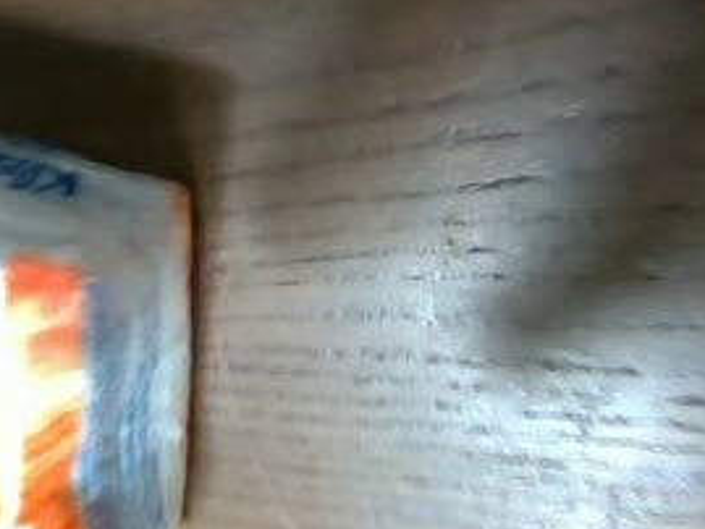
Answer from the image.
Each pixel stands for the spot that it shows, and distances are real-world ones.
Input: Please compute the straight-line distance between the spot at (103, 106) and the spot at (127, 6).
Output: 14 mm
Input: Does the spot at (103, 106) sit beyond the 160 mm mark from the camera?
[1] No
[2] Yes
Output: [1]
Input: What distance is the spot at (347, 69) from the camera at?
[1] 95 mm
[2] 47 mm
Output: [1]
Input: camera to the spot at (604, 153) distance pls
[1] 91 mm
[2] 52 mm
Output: [1]
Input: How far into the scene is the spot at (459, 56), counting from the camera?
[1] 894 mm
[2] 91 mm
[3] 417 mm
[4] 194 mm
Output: [2]
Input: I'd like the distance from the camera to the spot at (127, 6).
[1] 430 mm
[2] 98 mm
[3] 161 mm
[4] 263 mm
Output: [2]
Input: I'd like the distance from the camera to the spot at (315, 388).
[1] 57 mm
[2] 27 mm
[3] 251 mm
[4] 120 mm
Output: [4]
